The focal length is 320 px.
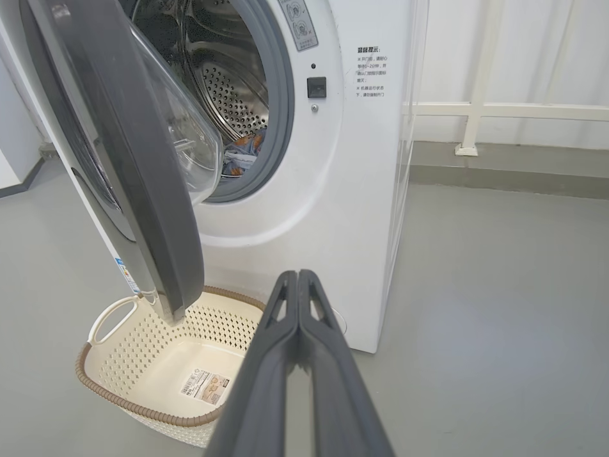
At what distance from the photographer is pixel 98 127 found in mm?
137

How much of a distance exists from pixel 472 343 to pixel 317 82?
52.7 centimetres

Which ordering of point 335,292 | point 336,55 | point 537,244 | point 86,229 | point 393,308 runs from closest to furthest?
point 336,55 → point 335,292 → point 393,308 → point 537,244 → point 86,229

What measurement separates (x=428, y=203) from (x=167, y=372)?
2.805ft

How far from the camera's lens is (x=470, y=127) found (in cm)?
100.3

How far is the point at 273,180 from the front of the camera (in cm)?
43.3

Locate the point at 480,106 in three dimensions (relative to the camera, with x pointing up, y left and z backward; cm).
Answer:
(36.4, -52.5, -95.7)

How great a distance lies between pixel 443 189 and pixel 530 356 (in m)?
0.638

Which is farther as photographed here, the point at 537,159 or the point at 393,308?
the point at 537,159

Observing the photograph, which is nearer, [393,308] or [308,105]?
[308,105]

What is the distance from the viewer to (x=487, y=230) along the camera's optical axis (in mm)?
868

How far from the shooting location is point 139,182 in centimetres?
15.2

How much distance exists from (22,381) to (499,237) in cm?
112.7

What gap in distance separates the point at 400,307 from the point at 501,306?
202mm

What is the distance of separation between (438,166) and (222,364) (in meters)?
0.875

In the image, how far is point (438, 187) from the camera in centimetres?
108.4

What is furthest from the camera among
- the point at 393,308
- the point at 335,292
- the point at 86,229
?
the point at 86,229

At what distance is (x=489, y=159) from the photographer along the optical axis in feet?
3.483

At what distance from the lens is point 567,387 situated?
1.654 feet

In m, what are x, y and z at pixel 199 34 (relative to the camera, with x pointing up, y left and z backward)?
(0.403, 0.218, -0.632)

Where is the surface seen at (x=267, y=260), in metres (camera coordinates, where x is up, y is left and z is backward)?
(-0.052, 0.061, -0.503)

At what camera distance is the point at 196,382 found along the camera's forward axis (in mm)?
544

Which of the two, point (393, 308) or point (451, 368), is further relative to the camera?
point (393, 308)
